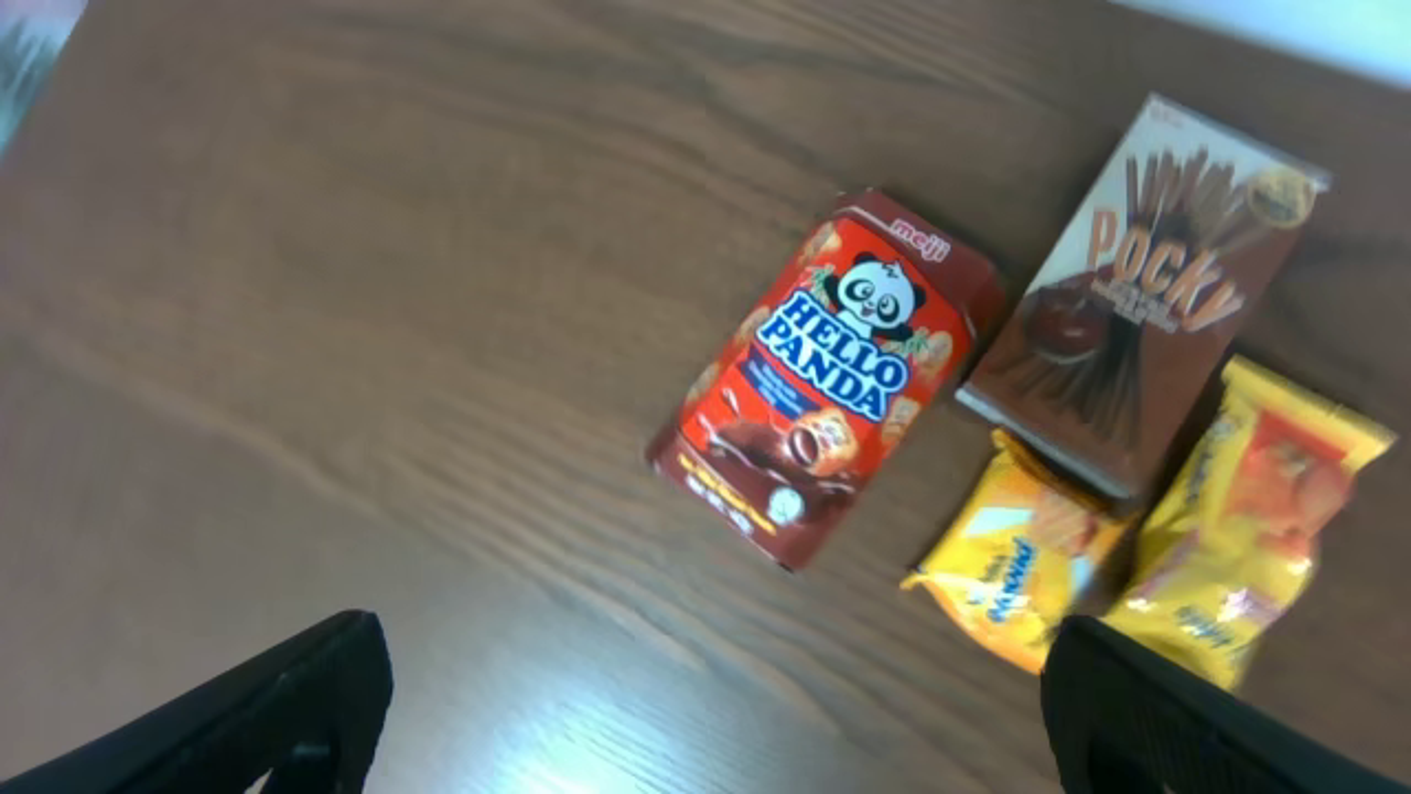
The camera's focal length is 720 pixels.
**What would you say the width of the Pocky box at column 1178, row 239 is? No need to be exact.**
7 centimeters

